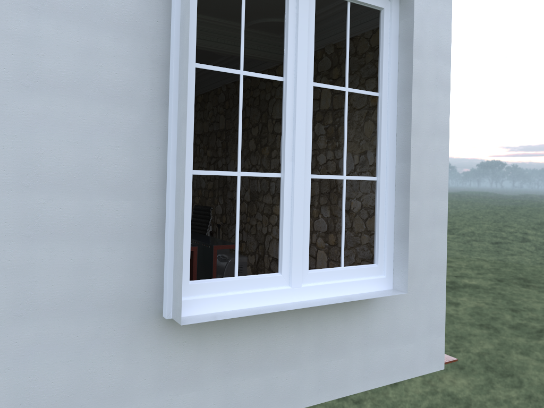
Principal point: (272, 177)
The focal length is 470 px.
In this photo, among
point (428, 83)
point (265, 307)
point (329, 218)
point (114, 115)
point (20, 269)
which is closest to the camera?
point (20, 269)

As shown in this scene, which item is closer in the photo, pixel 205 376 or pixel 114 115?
pixel 114 115

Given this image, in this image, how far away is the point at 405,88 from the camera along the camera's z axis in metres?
3.03

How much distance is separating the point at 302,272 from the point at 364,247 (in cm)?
173

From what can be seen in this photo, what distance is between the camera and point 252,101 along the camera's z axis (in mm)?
6215

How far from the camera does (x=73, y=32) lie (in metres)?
2.19

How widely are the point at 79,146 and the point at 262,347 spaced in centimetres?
151

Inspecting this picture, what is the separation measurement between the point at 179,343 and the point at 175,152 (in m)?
1.01

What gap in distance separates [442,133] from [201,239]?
272cm

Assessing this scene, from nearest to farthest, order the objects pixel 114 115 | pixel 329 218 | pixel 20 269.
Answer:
pixel 20 269
pixel 114 115
pixel 329 218

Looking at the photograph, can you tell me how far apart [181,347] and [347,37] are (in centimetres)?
205

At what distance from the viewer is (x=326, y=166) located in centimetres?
483

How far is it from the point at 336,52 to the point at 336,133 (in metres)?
0.82

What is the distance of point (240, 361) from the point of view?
8.71 ft

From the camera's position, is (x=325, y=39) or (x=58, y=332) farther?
(x=325, y=39)

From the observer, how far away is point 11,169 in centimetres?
206

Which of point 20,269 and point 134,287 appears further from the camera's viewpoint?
point 134,287

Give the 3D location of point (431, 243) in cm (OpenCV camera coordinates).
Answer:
(117, 49, 347)

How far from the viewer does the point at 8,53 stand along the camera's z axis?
2055mm

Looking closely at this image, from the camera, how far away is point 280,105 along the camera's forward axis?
5613 mm

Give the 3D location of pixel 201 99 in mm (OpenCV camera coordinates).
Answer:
(-1155, -1290, 7718)

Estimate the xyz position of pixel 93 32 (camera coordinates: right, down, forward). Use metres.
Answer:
(-0.85, -0.69, 2.24)

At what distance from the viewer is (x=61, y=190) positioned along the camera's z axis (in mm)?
2170
